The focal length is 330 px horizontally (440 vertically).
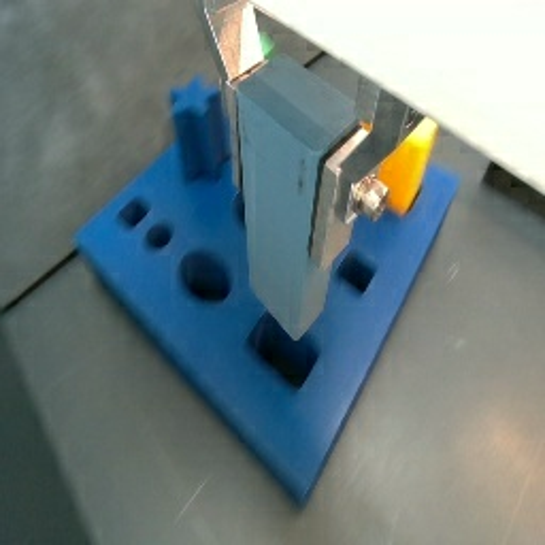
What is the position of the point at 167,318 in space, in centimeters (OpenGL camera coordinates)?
(-6.8, -2.2, -22.9)

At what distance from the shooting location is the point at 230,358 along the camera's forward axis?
0.213 m

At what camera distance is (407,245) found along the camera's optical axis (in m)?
0.247

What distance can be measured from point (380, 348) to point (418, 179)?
104 millimetres

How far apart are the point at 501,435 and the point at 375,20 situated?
0.245m

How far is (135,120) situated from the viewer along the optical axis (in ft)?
1.139

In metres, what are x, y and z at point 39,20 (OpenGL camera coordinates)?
(-0.206, 0.174, -0.300)

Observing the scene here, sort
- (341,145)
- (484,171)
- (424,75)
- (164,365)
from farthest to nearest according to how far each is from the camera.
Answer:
1. (484,171)
2. (164,365)
3. (341,145)
4. (424,75)

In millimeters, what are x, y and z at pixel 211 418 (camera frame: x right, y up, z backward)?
(-40, -80, -246)

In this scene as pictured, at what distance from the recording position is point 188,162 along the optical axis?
0.281 m

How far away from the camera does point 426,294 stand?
286 mm

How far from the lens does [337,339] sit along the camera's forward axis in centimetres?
21.5

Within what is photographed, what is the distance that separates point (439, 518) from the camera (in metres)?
0.210

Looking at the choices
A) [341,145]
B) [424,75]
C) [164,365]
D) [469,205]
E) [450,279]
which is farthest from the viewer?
[469,205]

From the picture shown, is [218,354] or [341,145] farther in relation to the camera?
[218,354]

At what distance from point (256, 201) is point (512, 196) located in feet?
1.015

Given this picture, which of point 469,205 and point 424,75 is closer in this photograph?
point 424,75

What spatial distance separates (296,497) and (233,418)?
0.053m

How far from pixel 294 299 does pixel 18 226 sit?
10.90 inches

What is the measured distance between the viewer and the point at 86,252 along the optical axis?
0.263 meters

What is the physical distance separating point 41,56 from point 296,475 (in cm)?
34.5

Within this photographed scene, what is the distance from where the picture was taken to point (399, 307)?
0.228 meters

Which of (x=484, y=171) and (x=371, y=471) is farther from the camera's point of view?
(x=484, y=171)
